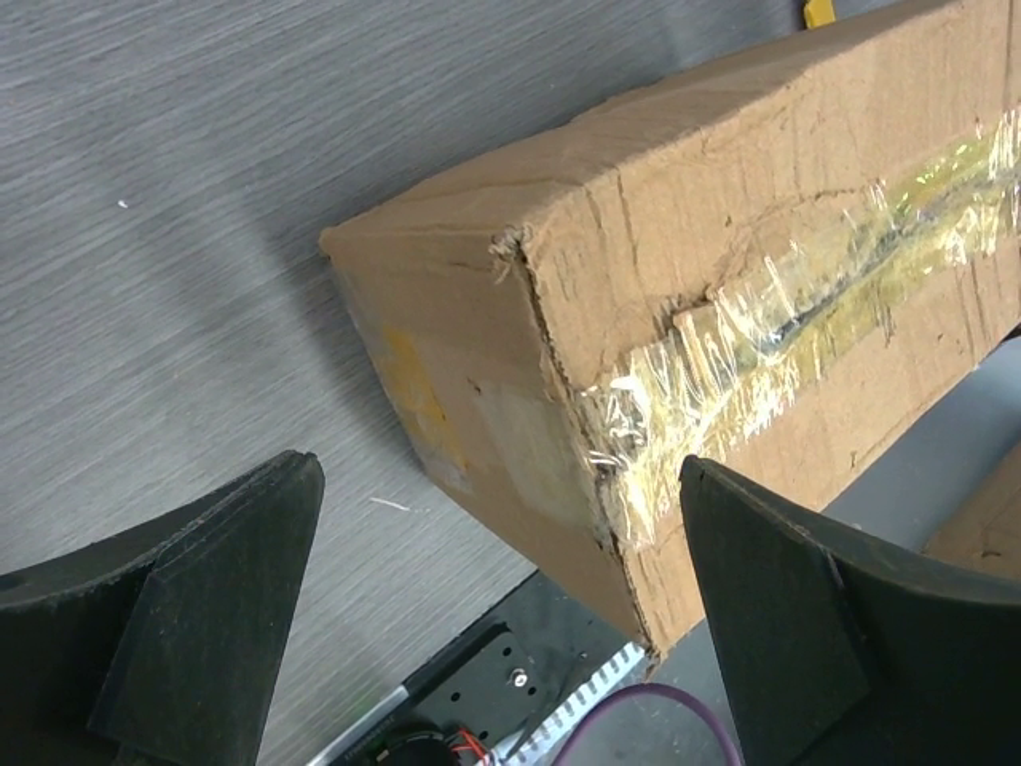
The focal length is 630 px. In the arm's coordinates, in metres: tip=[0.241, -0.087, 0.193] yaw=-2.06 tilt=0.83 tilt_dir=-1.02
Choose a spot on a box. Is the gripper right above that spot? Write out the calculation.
Box: pixel (742, 267)
Spot straight below the gripper: (322, 363)
Gap right in the image ≈ 0.090 m
Gap up in the image ≈ 0.046 m
Image right, in the arm's axes = (cos(yaw), sin(yaw)) = (cos(-2.06), sin(-2.06)) = (-0.470, -0.883)
Image up, in the arm's axes = (-sin(yaw), cos(yaw)) = (0.883, -0.470)
Move = gap right × image right + gap up × image up = 0.090 × (-0.470, -0.883) + 0.046 × (0.883, -0.470) = (-0.002, -0.101) m
New position = tip + move = (0.241, -0.087) + (-0.002, -0.101) = (0.239, -0.188) m
Distance to move = √((-0.002)² + (-0.101)²) = 0.101 m
Lined up (within 0.02 m)? 0.101 ≥ 0.02, so no
